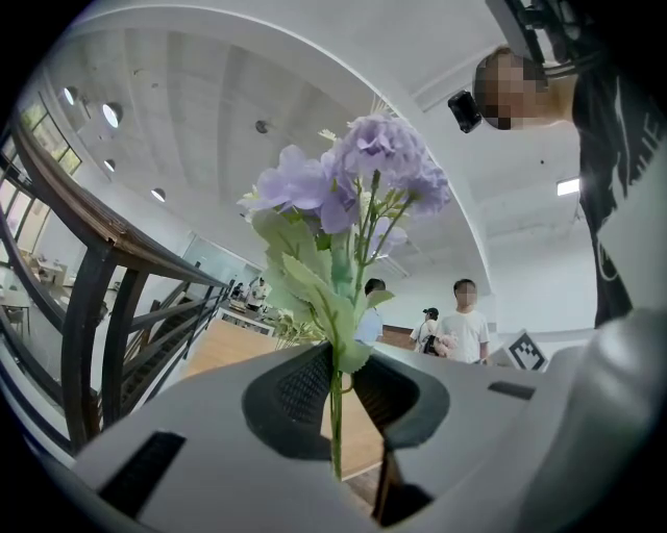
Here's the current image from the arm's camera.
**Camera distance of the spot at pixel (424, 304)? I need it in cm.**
~326.5 cm

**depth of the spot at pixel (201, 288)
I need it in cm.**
~442.0 cm

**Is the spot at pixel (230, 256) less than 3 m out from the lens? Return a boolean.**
false

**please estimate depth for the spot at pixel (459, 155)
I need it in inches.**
~57.8 in

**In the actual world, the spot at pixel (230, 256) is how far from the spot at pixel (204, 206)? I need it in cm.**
~209.0 cm

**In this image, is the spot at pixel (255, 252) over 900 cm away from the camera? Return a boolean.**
false

